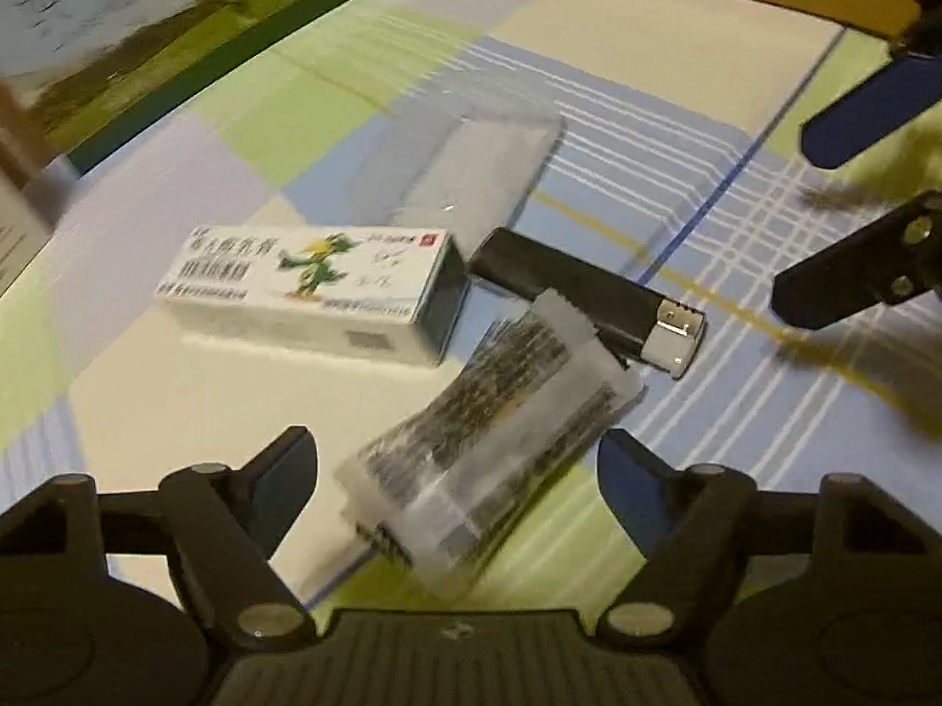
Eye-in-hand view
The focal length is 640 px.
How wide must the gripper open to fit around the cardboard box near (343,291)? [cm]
Approximately 4.5 cm

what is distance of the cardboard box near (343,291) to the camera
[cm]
Approximately 20.8 cm

